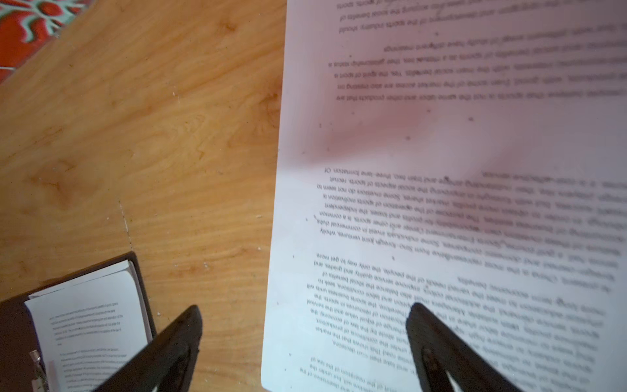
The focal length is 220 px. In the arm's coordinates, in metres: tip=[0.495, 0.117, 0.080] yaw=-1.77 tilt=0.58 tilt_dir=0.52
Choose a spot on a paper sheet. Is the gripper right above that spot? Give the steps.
Paper sheet: at (475, 136)
Going straight down, the gripper lands at: (338, 266)
Offset right in the picture ≈ 0.074 m
Offset up in the picture ≈ 0.076 m
Picture right, in the arm's axes = (cos(yaw), sin(yaw)) = (cos(-1.77), sin(-1.77)) = (-0.198, -0.980)
Picture up, in the arm's axes = (-sin(yaw), cos(yaw)) = (0.980, -0.198)
Move = offset right · picture right + offset up · picture up = 0.074 · (-0.198, -0.980) + 0.076 · (0.980, -0.198) = (0.060, -0.088) m
Target = tip + move = (0.495, 0.117) + (0.060, -0.088) = (0.555, 0.029) m
Distance to move = √(0.060² + (-0.088)²) = 0.107 m
Lined up (within 0.02 m)? 0.107 ≥ 0.02, so no
